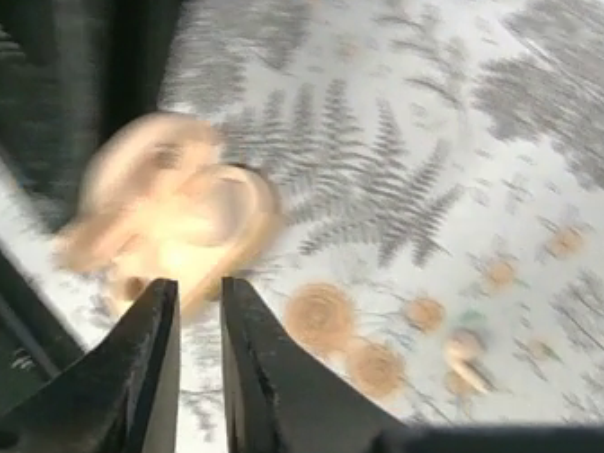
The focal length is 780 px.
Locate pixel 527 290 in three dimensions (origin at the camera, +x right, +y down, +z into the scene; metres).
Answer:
(0.112, 0.032, 0.409)

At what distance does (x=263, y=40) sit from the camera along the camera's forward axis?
1.589 ft

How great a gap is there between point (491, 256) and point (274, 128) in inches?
5.73

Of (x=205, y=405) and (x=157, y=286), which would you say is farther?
(x=205, y=405)

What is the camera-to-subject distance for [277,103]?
1.550 feet

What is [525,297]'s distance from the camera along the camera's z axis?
0.409 meters

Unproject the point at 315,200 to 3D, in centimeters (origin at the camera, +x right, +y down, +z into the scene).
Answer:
(0.6, -1.5, 45.2)

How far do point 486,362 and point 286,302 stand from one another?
11.0 centimetres

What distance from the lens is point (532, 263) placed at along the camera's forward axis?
0.411 metres

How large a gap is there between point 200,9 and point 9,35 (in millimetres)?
316

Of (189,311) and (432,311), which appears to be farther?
(432,311)

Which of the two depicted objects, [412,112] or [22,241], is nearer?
[412,112]

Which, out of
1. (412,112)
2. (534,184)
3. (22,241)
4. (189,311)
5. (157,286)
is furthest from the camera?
(22,241)

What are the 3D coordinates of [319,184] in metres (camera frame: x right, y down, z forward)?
(0.009, -0.025, 0.454)

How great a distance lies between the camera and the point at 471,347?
409 millimetres

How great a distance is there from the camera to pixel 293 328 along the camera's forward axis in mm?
440

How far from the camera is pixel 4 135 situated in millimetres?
197

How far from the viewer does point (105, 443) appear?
0.072 meters

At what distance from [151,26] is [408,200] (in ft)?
0.793

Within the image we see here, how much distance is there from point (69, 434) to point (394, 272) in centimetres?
36.3

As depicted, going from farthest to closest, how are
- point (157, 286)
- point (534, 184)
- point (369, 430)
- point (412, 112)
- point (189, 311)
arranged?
point (412, 112), point (534, 184), point (189, 311), point (157, 286), point (369, 430)

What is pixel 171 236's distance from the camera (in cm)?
19.5

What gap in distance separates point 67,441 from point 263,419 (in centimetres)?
2.2
